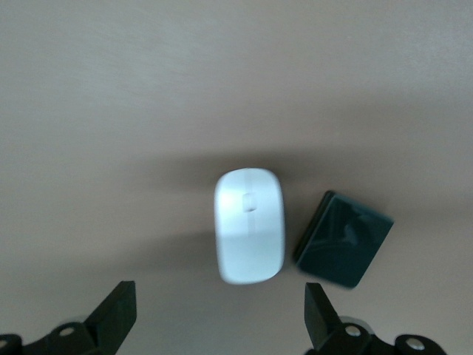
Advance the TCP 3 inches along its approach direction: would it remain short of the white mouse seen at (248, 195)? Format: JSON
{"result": true}

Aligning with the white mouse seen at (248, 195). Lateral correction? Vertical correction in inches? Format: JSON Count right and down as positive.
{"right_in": 0.7, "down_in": -1.6}

